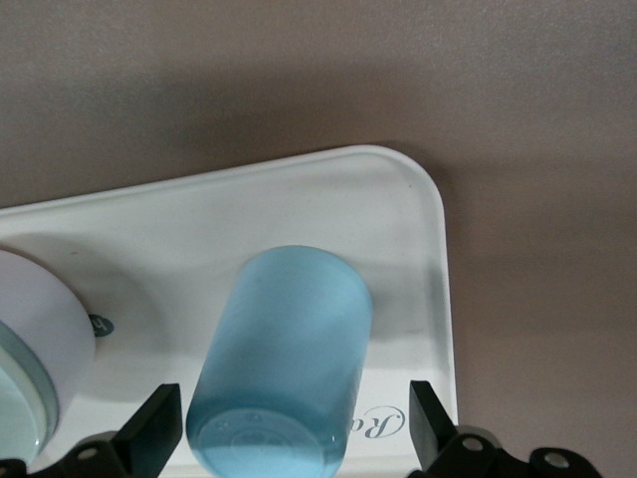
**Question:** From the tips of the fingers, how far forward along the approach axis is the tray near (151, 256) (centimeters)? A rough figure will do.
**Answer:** 4 cm

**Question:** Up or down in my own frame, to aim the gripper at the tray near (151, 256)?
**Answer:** up

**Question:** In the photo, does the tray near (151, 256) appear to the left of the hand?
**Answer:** yes

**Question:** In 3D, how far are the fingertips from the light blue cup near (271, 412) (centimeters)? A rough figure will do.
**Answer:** 5 cm

